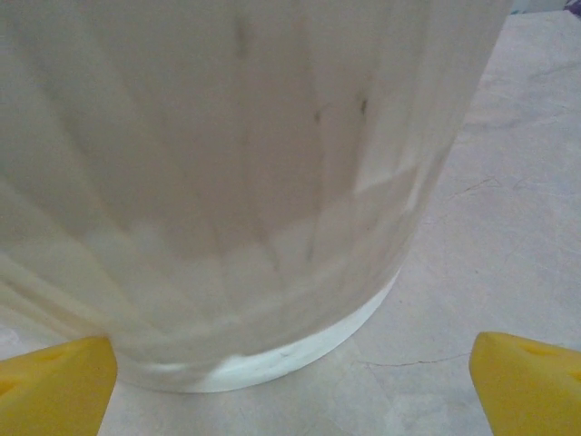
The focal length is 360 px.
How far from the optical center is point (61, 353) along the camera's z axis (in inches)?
3.14

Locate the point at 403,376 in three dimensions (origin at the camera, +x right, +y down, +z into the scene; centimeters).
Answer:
(5.0, 6.7, 15.1)

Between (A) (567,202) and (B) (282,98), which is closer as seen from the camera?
(B) (282,98)

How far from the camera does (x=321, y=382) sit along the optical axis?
15.3cm

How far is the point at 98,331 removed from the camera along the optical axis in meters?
0.092

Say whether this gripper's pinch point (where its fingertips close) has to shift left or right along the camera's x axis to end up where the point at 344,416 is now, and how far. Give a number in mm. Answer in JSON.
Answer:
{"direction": "right", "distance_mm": 22}

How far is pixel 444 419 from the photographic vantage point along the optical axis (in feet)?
0.457

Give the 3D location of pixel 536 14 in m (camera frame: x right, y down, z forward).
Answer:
(0.249, -0.204, 0.353)

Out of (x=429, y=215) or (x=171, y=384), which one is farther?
(x=429, y=215)

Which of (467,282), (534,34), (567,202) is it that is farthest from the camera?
(534,34)

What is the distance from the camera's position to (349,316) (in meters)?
0.140

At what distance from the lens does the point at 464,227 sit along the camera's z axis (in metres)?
0.197

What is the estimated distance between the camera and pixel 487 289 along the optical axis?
0.566 ft

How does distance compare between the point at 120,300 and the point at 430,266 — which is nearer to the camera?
the point at 120,300

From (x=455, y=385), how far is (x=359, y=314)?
0.161 ft

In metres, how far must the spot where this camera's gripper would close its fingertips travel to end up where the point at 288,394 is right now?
0.070

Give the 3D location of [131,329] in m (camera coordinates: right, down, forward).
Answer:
(-0.040, 0.028, 0.092)

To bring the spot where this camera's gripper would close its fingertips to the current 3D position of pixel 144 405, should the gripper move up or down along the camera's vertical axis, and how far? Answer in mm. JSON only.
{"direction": "down", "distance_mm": 46}

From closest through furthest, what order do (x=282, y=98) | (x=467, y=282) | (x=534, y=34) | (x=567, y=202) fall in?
(x=282, y=98) < (x=467, y=282) < (x=567, y=202) < (x=534, y=34)

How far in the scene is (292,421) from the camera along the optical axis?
0.473 ft

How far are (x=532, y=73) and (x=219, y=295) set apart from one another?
325mm

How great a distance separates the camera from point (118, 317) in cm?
8.6

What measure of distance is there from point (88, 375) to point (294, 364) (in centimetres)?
8.6

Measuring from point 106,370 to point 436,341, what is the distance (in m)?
0.133

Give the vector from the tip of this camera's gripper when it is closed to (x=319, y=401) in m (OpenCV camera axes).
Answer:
(0.012, 0.041, 0.055)
